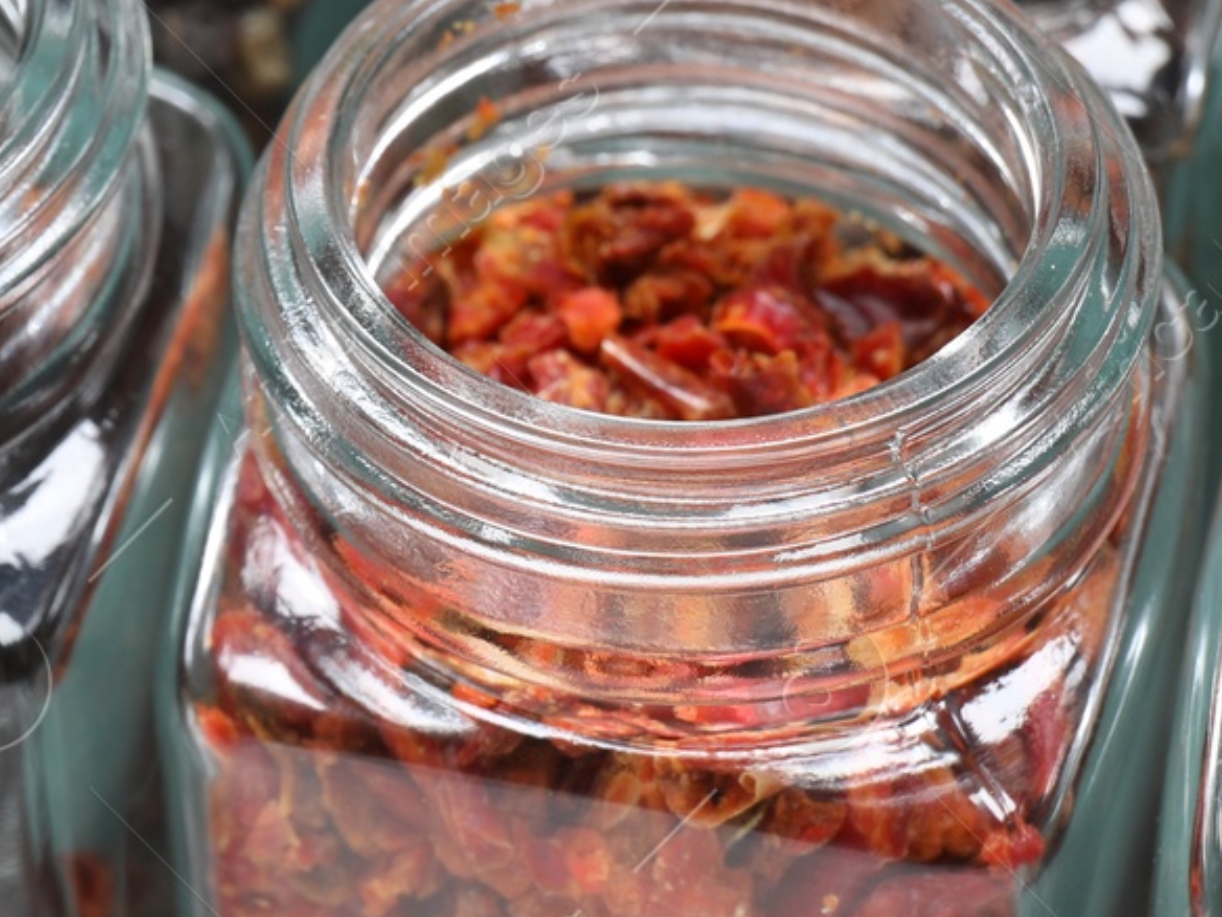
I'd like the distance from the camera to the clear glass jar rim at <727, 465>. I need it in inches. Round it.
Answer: 9 in
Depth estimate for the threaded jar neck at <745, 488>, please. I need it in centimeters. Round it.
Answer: 23 cm
